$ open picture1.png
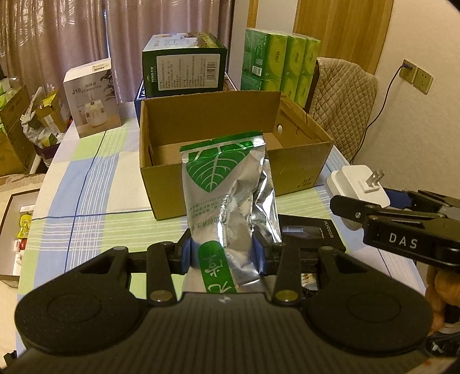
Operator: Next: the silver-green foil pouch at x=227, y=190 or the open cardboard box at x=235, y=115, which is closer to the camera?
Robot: the silver-green foil pouch
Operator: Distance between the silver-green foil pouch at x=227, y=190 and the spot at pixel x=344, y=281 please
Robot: ~10.2cm
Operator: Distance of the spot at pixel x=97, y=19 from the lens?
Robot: ~87.8cm
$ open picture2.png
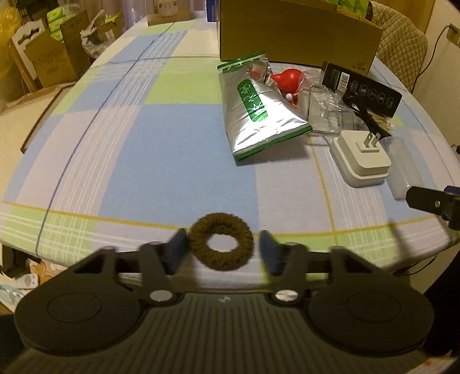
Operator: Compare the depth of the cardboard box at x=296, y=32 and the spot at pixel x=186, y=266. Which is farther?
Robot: the cardboard box at x=296, y=32
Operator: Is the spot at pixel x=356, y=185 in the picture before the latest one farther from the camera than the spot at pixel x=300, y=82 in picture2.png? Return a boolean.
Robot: false
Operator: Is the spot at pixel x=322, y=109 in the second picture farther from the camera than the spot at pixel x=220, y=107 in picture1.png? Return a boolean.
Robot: false
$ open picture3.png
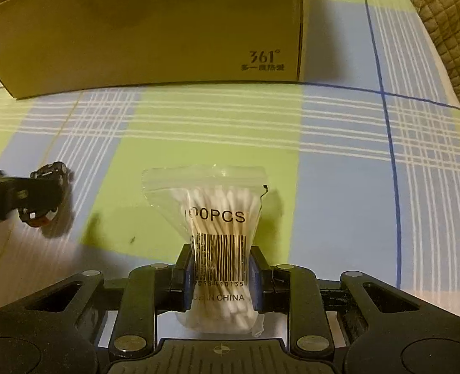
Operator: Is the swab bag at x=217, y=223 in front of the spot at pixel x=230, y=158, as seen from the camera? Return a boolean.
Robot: true
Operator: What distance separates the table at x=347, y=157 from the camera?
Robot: ~22.3cm
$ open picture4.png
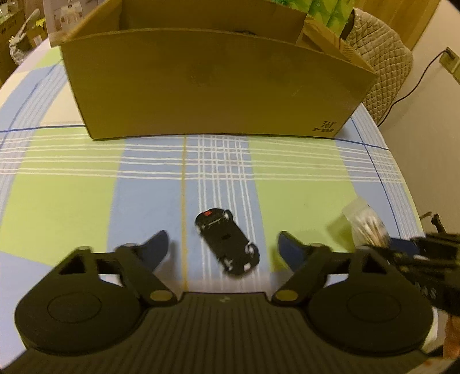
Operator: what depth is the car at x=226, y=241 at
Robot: ~17.0cm
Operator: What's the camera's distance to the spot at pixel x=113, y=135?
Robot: ~21.6cm
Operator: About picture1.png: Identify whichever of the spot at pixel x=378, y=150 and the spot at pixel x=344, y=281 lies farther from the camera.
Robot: the spot at pixel x=378, y=150
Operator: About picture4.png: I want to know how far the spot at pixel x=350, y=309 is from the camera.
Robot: ~4.7cm
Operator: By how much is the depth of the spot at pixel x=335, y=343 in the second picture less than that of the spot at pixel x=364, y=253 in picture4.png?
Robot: 4.2cm
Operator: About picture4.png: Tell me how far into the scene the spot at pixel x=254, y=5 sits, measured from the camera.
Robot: ~26.8cm
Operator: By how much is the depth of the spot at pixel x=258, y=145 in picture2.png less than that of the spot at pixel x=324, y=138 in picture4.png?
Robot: 9.0cm
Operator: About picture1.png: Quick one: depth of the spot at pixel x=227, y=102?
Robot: ~46.7cm
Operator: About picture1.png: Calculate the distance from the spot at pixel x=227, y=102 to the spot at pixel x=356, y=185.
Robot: ~36.6cm
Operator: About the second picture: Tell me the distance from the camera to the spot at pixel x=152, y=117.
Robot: ~25.6cm
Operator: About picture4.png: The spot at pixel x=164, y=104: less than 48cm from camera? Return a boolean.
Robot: true
